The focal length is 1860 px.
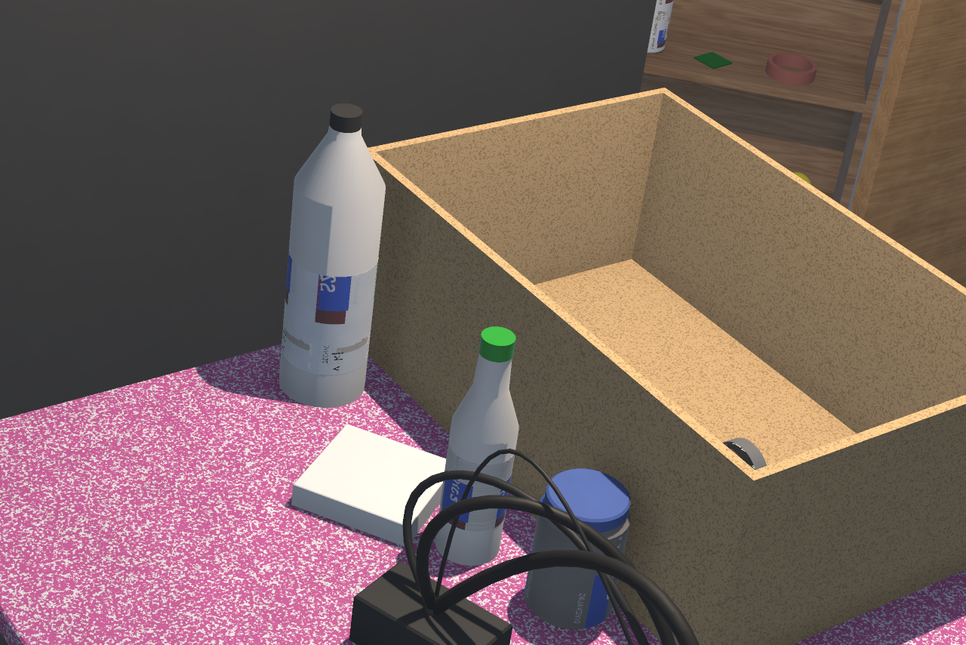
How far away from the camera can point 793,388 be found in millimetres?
1998

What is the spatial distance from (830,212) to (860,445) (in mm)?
414

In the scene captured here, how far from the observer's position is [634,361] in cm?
200.5

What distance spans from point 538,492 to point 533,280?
0.419 m

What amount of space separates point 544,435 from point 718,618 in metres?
0.255

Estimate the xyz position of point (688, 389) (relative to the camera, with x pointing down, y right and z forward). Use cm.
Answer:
(7.1, 21.8, 197.3)

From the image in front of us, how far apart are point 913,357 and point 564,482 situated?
0.444m

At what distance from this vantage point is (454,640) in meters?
1.529

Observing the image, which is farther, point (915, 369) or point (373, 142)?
point (373, 142)

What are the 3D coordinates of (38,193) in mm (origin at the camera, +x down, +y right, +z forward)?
(-142, -490, 2050)

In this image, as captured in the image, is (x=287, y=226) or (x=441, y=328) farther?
(x=287, y=226)

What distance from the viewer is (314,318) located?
71.44 inches

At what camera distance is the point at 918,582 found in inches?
68.23

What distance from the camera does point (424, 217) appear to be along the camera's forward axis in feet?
5.917

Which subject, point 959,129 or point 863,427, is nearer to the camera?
point 863,427

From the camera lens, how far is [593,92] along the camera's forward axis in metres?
2.485

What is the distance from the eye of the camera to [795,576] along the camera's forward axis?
5.234 feet
